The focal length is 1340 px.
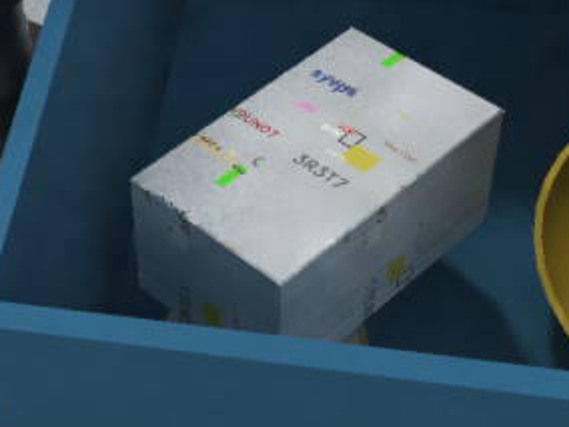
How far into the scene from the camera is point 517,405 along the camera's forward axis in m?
0.374

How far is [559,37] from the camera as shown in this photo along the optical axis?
657 millimetres

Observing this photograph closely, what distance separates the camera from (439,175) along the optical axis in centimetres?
50.9

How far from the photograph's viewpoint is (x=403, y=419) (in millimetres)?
391

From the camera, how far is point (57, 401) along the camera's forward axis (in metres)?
0.416

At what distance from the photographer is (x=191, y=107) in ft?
2.085
